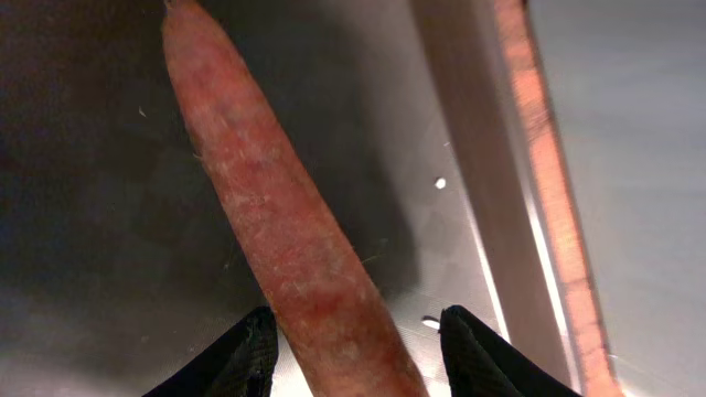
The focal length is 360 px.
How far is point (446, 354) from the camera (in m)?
0.10
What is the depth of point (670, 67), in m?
0.08
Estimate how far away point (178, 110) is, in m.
0.09
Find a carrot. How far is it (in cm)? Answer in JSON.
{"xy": [322, 296], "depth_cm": 7.7}
